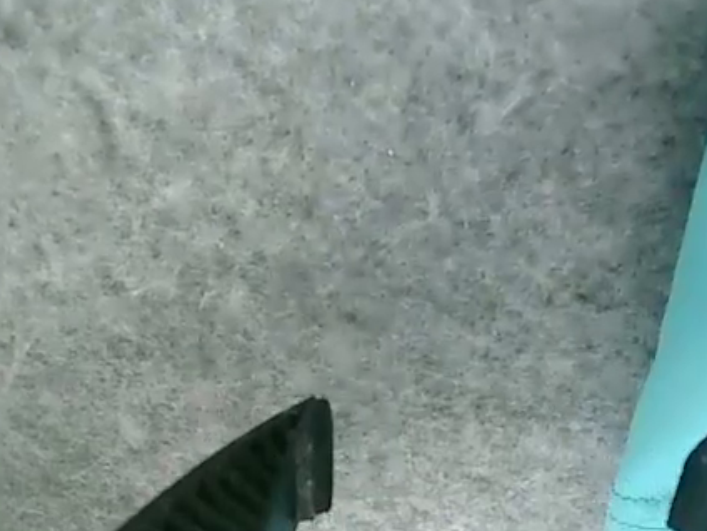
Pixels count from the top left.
**7.7 cm — is the point at (x=654, y=418) closer than that to the camera? Answer yes or no.**
No.

**Looking at this photo, what's the depth of the point at (x=659, y=226), in cm? Tell me briefly.**
16.7 cm.

**Which is farther away in this picture, the point at (x=44, y=323) or the point at (x=481, y=236)? Tell me briefly.**
The farther one is the point at (x=44, y=323).

**I want to know how far the point at (x=85, y=49) is from the camera. Measure in cm. Tell me briefly.**
Depth: 16.8 cm.

**Estimate depth: the point at (x=561, y=244). Measure in cm. Tell me briefly.**
It's roughly 17.2 cm from the lens.

